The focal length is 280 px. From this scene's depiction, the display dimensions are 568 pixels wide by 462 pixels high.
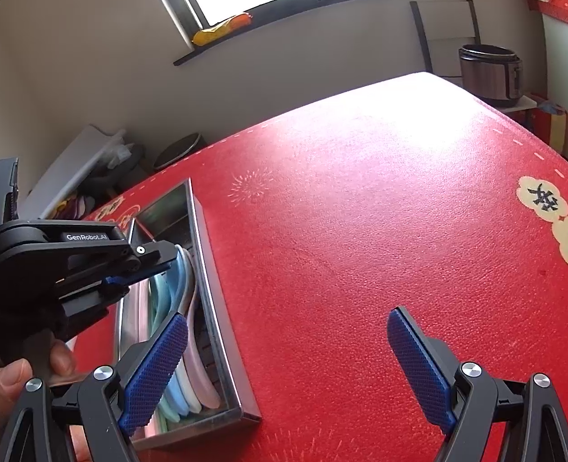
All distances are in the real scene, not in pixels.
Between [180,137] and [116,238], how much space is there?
118.9 cm

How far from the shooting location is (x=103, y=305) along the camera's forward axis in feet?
0.530

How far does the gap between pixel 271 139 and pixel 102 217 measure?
40.5 centimetres

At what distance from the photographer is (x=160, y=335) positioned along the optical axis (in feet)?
0.295

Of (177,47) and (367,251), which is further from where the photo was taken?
(177,47)

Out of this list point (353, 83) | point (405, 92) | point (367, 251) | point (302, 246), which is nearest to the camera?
point (367, 251)

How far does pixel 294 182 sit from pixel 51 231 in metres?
0.244

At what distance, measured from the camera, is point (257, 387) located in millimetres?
157

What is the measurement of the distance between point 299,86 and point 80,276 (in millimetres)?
1160

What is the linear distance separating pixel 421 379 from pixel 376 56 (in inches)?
49.78

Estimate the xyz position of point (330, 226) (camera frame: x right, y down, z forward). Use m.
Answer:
(0.039, -0.004, 0.234)

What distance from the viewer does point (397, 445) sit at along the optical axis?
0.103 meters

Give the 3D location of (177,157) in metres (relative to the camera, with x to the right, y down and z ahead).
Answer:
(-0.419, -0.293, 1.019)

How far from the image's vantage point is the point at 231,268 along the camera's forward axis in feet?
0.802

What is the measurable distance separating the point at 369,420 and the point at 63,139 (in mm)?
1661

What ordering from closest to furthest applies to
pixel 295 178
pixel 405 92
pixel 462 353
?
pixel 462 353, pixel 295 178, pixel 405 92

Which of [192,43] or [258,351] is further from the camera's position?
[192,43]

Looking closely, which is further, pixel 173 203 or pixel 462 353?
pixel 173 203

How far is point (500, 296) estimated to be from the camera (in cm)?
13.3

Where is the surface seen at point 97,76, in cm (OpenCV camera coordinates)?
(-85.2, -72.3, 92.0)

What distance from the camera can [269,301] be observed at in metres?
0.204

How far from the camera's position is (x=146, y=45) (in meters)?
0.882

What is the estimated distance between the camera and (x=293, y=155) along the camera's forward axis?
1.134 ft
